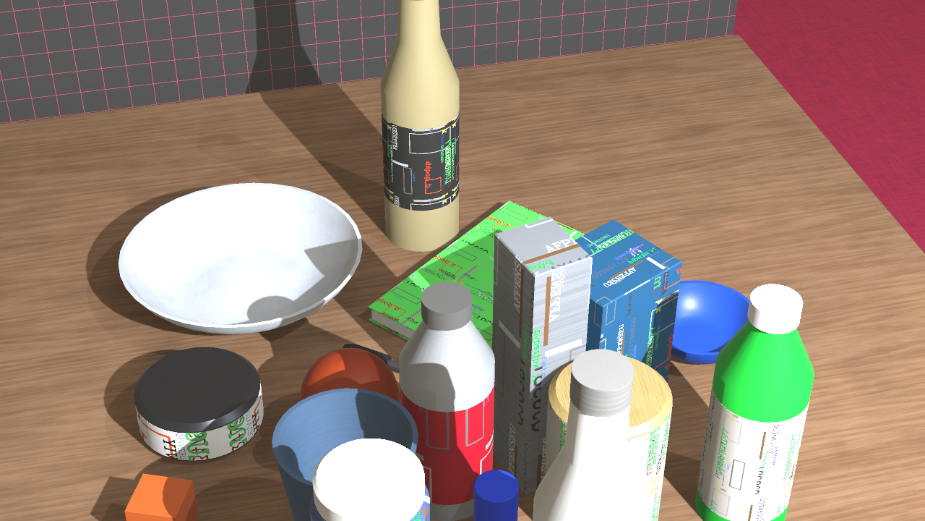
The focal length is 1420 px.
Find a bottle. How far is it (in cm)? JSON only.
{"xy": [756, 413], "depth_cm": 83.5}
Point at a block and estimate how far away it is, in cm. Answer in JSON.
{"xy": [162, 500], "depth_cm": 88.1}
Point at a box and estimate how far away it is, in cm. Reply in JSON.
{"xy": [534, 336], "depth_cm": 84.8}
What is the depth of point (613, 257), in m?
0.92
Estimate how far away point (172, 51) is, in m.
1.33
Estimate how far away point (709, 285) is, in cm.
106.6
